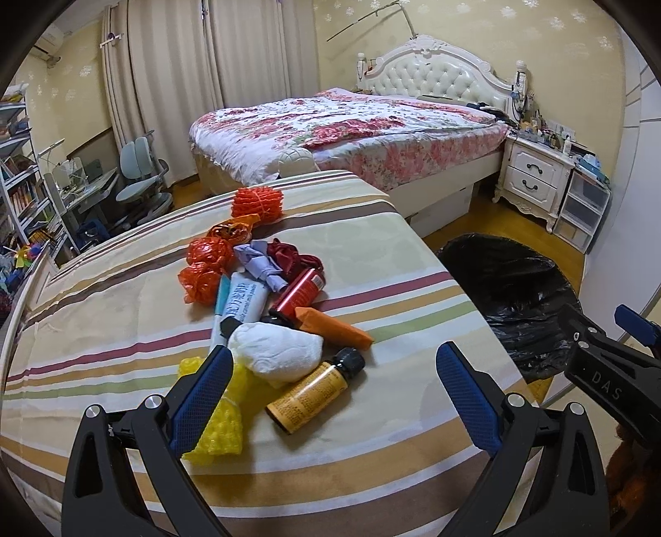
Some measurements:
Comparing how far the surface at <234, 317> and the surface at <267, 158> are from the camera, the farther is the surface at <267, 158>.
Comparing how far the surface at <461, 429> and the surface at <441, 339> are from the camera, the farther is the surface at <441, 339>.
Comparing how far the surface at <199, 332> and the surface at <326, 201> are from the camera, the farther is the surface at <326, 201>.
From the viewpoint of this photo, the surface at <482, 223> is 138.8 cm away.
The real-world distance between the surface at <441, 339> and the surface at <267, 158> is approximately 61.8 cm.
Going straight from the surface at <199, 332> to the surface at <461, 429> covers 22.2 cm.
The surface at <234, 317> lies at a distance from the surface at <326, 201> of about 23.9 cm.
